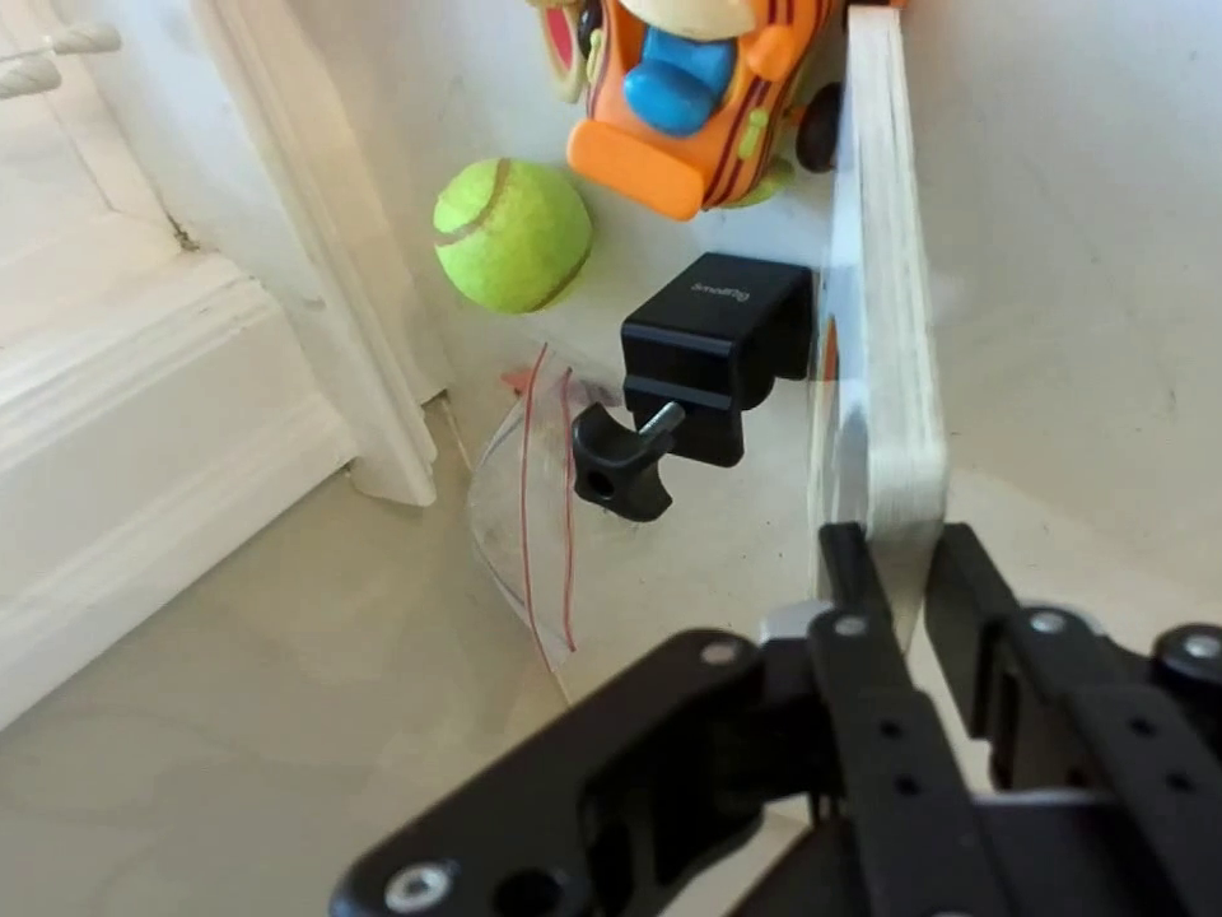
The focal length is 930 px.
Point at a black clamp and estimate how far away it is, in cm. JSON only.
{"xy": [714, 338], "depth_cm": 33.4}
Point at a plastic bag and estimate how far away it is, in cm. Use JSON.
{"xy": [536, 511], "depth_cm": 41.4}
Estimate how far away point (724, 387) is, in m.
0.340
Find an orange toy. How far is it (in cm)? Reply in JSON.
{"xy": [702, 116], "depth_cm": 29.5}
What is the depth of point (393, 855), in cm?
8.6
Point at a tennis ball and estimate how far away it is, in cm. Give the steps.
Position in the image: (512, 234)
Edges: (438, 236), (593, 236)
Apparent size = 593 − 438 = 155 px
Actual size ≈ 6.4 cm
Distance from the camera = focal length × actual size ÷ apparent size = 930 × 6.4 ÷ 155 = 38.4 cm
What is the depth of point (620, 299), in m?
0.435
